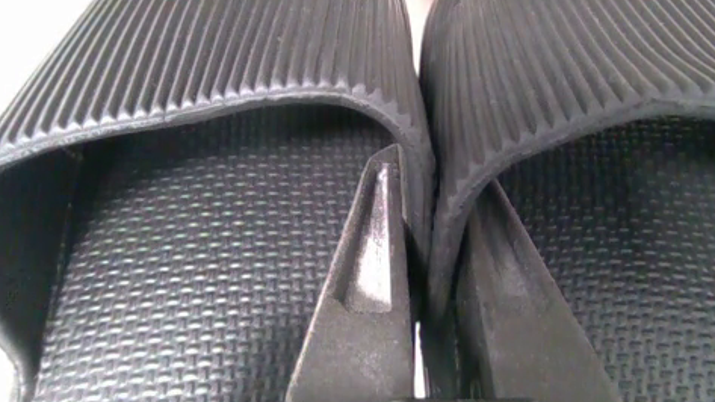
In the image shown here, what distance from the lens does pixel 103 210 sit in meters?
0.132

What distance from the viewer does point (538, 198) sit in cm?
12.8

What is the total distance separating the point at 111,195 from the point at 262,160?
40mm

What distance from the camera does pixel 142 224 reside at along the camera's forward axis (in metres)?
0.131

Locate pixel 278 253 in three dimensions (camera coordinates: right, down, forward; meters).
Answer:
(-0.019, 0.013, 0.126)

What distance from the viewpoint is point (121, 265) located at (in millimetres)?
124

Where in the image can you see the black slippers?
[242,114]

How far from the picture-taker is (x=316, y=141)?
0.137 meters

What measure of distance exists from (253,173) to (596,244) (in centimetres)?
9.4

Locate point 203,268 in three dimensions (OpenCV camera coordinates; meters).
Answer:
(-0.038, 0.017, 0.126)

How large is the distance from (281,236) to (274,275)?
0.037 feet

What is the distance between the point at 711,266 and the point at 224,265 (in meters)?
0.123

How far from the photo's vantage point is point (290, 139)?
139mm

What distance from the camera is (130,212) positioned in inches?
5.23

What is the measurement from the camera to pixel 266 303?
0.385ft
